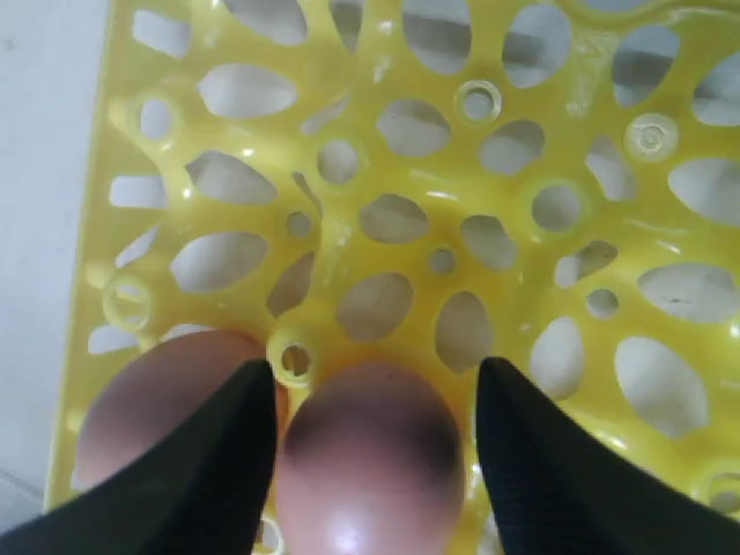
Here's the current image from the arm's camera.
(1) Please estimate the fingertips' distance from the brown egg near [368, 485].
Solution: Approx. 1.8 cm.
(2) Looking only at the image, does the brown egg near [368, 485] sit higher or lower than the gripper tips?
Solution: Lower.
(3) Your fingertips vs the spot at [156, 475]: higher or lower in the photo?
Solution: Higher.
